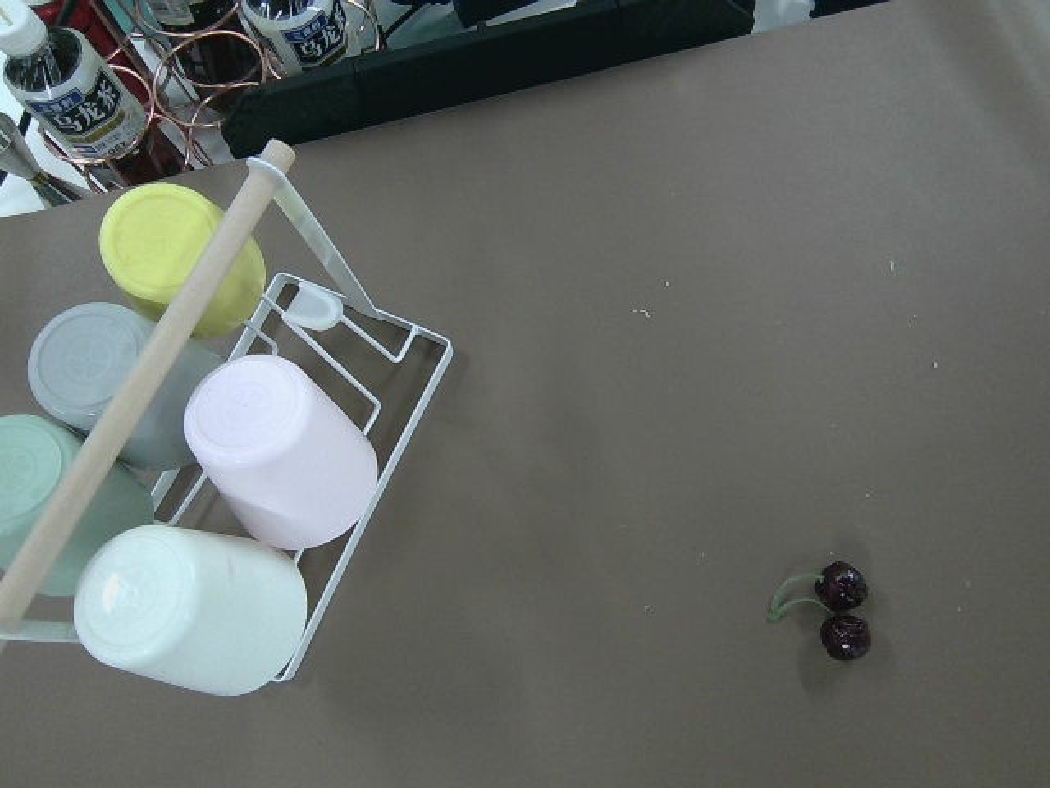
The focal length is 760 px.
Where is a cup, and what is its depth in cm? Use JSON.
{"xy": [286, 458], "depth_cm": 32.4}
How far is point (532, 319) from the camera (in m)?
0.502
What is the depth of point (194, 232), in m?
0.356
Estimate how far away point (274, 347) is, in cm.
48.9
